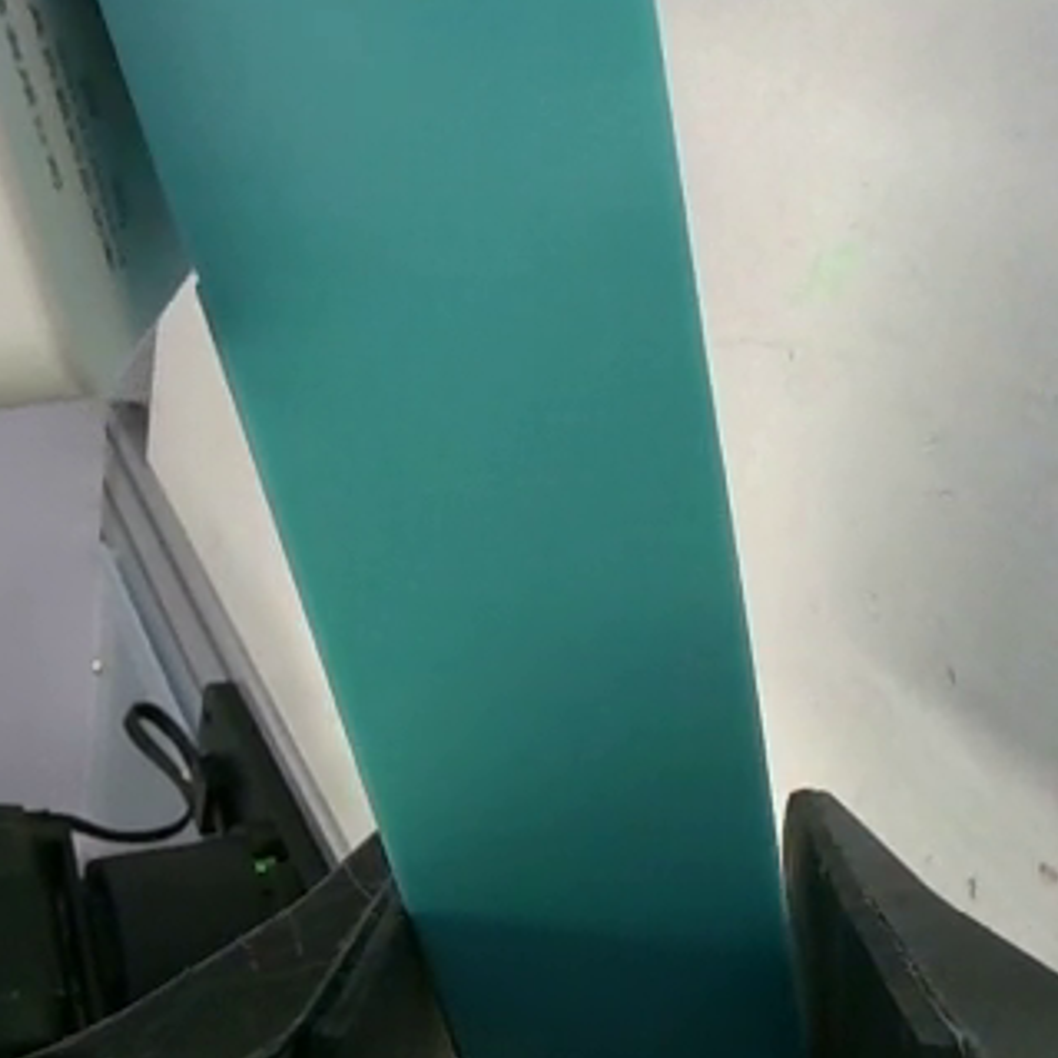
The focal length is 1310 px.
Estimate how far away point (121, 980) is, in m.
0.392
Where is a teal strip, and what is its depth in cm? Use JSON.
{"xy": [396, 74], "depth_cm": 8.1}
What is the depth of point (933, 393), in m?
0.201
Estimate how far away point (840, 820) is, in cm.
13.3
